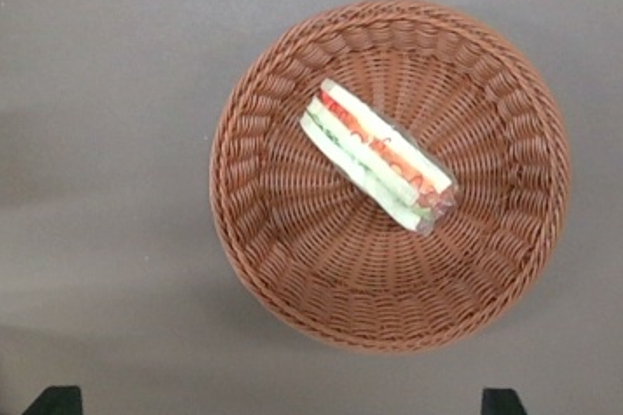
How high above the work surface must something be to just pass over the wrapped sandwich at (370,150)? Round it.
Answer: Its top is 13 centimetres up.
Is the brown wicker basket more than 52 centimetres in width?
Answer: no
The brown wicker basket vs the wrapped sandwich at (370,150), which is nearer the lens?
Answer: The wrapped sandwich, it seems.
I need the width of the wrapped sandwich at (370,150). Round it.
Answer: Probably around 5 centimetres.
